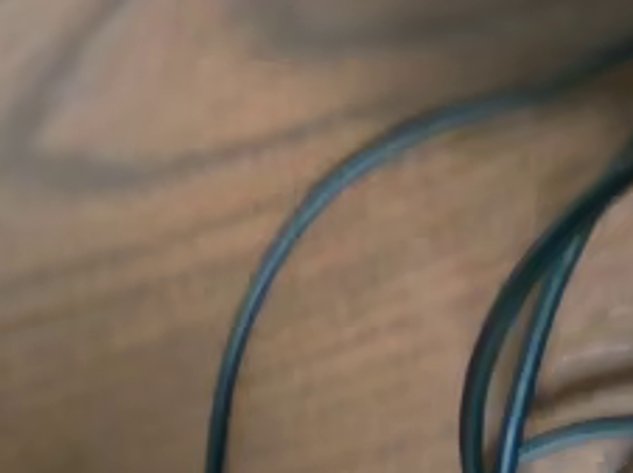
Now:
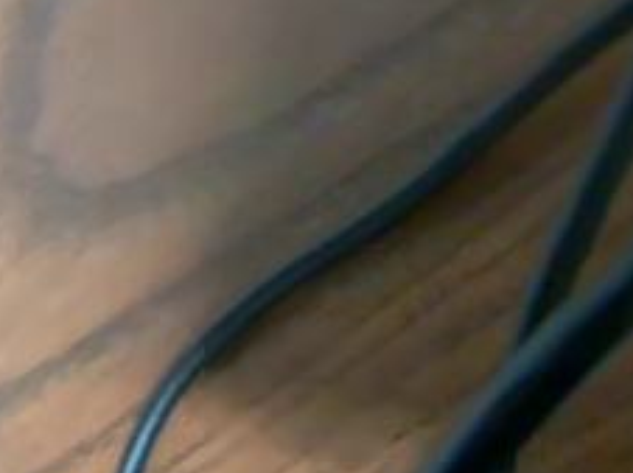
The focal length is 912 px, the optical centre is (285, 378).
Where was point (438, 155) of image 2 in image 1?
[575, 64]
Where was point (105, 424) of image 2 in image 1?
[282, 193]
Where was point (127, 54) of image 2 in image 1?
out of view
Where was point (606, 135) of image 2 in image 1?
out of view
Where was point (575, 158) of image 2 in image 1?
out of view
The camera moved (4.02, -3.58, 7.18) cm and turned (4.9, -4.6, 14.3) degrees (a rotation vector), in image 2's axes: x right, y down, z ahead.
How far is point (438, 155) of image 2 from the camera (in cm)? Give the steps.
Same point in image 1: (575, 64)
Lens distortion: small
Corrected for the turn = (575, 64) rotated by (-4.9, 4.6, -14.3) degrees = (570, 72)
Disparity in x = 570 - 438 = 132 px
Pixels from centre = 570 - 285 = 285 px
Depth = (focal length · move right - pixels from centre · move ahead) / disparity = (912 · 4.02 - 285 · 7.18) / 132 = (3666.24 - 2046.3) / 132 = 1619.94 / 132 = 12.3 cm
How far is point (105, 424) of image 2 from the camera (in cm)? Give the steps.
Same point in image 1: (282, 193)
Lens distortion: small
Corrected for the turn = (282, 193) rotated by (-4.9, 4.6, -14.3) degrees = (319, 269)
Disparity in x = 319 - 105 = 214 px
Pixels from centre = 319 - 285 = 34 px
Depth = (focal length · move right - pixels from centre · move ahead) / disparity = (912 · 4.02 - 34 · 7.18) / 214 = (3666.24 - 244.12) / 214 = 3422.12 / 214 = 16.0 cm
